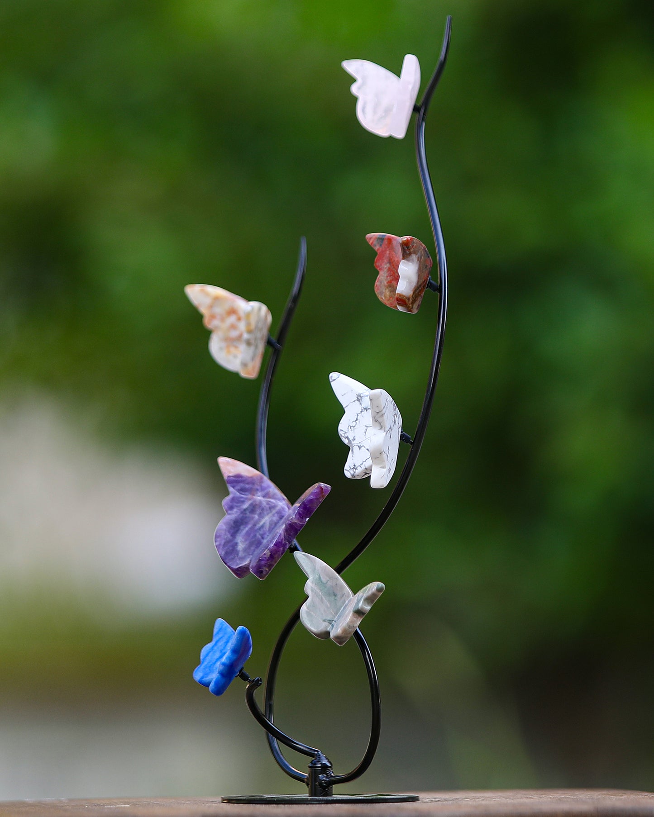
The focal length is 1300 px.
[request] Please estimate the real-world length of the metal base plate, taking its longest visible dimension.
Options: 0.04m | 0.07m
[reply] 0.07m
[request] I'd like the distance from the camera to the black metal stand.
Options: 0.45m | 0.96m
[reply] 0.45m
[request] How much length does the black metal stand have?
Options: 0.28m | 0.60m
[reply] 0.28m
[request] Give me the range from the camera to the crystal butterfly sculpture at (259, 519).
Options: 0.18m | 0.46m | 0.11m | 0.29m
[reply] 0.46m
